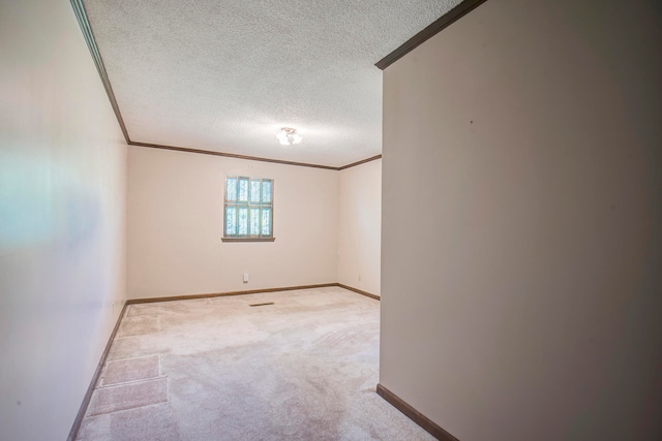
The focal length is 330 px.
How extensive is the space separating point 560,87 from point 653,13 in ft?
1.05

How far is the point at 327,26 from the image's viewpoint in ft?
6.45

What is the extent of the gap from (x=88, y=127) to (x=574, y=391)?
2.91 metres

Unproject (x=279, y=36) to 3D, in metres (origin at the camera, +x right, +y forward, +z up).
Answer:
(-0.32, 2.08, 1.15)

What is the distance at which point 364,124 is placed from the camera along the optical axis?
3.80 m

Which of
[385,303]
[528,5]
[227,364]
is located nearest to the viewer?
[528,5]

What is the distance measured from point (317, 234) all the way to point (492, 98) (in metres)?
4.88

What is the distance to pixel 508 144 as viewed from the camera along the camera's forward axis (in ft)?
5.08

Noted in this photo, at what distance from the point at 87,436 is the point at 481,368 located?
214 centimetres

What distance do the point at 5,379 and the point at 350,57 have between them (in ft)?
7.74

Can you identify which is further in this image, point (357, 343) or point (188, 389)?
point (357, 343)

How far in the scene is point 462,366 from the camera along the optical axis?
1724 mm

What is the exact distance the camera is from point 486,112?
65.1 inches

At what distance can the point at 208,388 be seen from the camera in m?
2.37

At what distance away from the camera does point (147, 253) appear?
488cm

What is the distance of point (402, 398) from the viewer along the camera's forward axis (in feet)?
6.95

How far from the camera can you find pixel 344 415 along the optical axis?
206cm

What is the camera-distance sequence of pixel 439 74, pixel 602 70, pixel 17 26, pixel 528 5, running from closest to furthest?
pixel 17 26
pixel 602 70
pixel 528 5
pixel 439 74

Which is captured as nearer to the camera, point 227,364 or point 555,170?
point 555,170

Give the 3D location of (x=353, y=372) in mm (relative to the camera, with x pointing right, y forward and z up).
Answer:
(179, 2672, -1225)

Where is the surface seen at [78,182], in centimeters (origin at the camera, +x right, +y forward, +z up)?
(-143, 188, 22)

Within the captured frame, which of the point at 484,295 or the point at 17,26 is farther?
the point at 484,295

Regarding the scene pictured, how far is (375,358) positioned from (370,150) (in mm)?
3152
